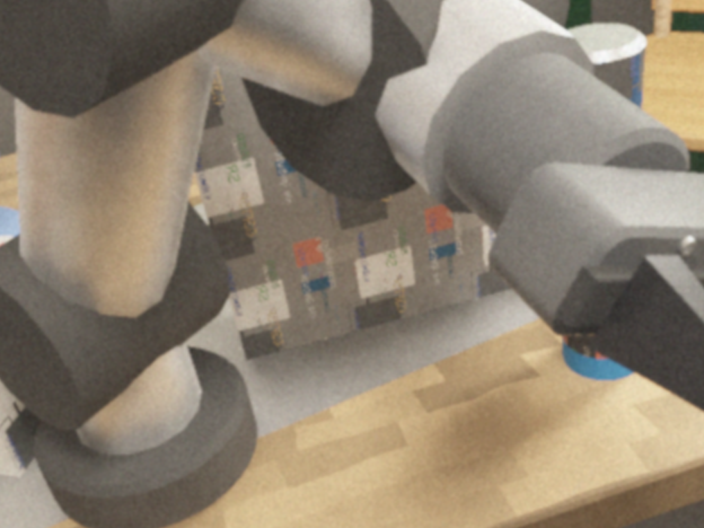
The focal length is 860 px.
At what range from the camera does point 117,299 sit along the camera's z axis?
13.98 inches

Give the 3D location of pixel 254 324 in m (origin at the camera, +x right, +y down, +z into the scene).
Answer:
(-0.059, 0.036, 0.511)

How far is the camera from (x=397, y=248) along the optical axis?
0.509 m

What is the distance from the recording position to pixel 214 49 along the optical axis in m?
0.271

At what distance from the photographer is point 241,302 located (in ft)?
1.643

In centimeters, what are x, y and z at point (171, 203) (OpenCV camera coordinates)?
(-6.9, -2.3, 32.7)

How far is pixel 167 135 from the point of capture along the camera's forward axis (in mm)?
292

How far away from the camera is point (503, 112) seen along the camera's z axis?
262 millimetres

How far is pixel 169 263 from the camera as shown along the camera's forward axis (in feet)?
1.203

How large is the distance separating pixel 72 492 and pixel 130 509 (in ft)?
0.097

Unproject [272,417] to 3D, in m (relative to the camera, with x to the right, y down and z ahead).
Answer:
(-0.045, 0.086, 0.476)

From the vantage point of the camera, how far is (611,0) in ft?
8.088

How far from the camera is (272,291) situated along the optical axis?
502mm
